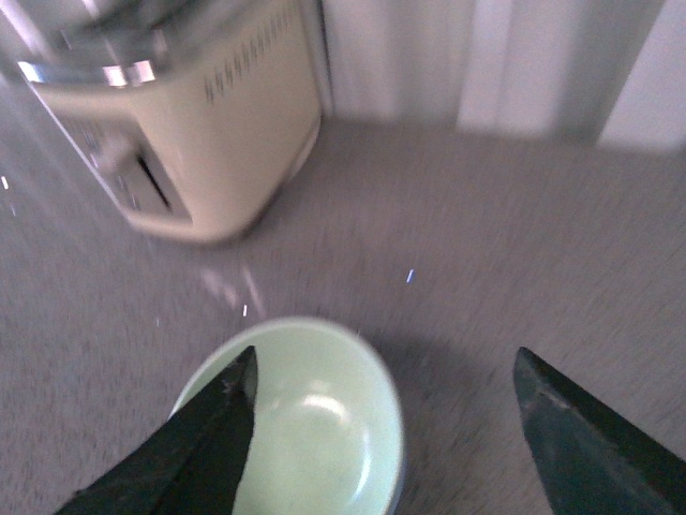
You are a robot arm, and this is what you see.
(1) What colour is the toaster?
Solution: The toaster is cream.
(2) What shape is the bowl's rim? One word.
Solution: Round
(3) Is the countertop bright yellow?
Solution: No, the countertop is dark grey.
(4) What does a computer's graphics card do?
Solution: It processes and produces the images shown on the screen.
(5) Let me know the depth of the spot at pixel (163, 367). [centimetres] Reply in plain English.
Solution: It's roughly 32.8 cm from the lens.
